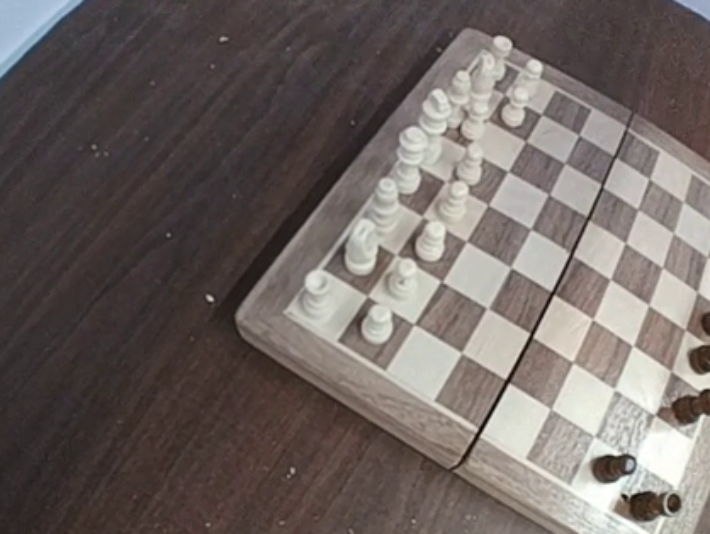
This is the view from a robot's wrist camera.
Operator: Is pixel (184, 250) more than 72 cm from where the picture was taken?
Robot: No
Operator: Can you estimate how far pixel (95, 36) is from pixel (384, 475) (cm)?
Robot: 41.6 cm
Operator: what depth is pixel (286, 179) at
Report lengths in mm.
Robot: 374 mm
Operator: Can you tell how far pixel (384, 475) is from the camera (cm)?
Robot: 29.5 cm
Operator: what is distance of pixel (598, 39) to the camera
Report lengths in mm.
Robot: 458 mm
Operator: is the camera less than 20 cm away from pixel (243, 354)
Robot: No
